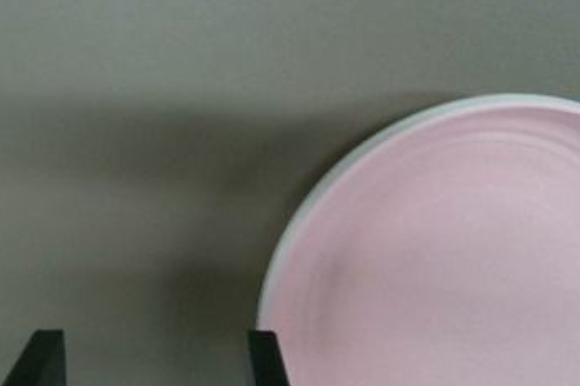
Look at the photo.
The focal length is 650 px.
**What lateral offset do the fingertips have to make up to be aligned with the pink plate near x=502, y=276?
A. right 0.143 m
B. left 0.143 m**
A. right 0.143 m

**How much distance separates the camera from the pink plate?
A. 0.278 m
B. 0.479 m
C. 0.823 m**
A. 0.278 m

